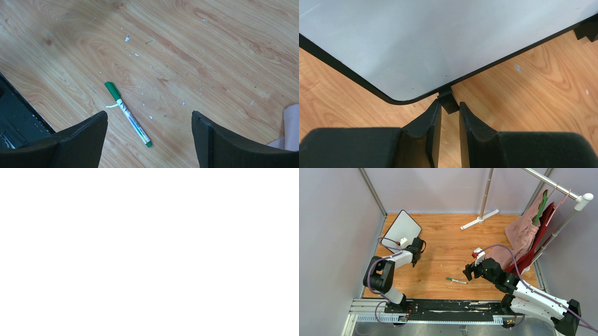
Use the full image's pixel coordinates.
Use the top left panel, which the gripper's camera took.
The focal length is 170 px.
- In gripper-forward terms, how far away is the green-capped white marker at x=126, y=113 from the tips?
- About 0.083 meters.
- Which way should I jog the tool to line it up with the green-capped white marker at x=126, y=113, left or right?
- Left.
